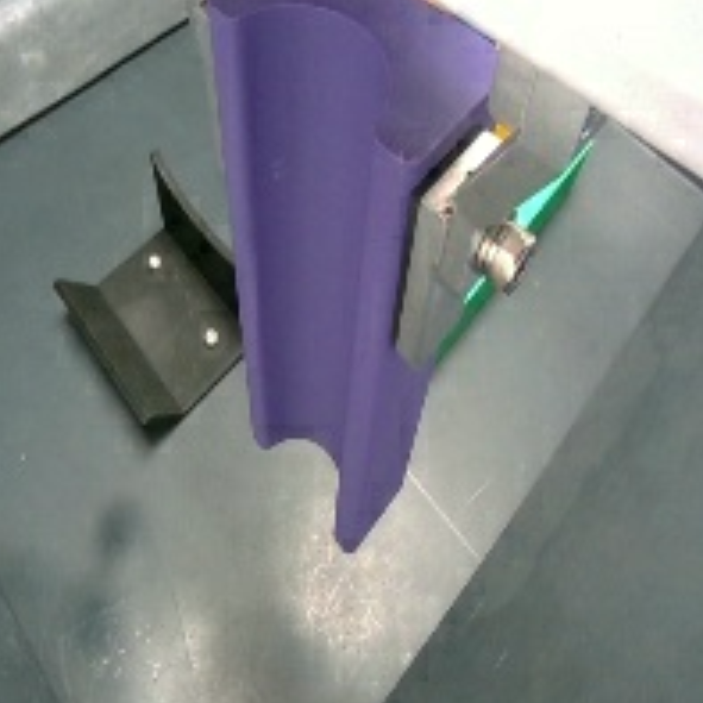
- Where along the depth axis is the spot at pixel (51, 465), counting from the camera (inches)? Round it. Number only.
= 15
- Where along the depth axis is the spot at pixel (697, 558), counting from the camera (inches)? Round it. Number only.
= 13
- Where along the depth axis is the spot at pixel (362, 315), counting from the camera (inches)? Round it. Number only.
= 5
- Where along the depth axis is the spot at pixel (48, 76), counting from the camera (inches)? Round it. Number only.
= 20
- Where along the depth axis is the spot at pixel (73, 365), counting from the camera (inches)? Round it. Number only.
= 16
